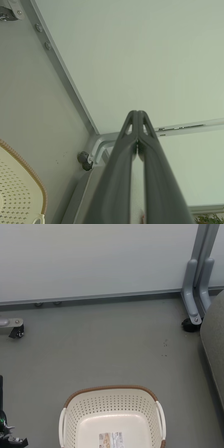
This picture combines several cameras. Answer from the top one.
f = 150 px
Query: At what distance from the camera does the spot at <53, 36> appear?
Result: 0.710 metres.
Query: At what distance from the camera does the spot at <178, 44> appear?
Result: 0.616 metres.
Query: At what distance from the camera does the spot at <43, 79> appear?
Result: 0.740 metres.
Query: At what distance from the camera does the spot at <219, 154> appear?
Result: 0.923 metres.
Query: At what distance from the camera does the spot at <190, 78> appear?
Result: 0.688 metres.
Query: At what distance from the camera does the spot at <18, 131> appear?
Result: 0.590 metres.
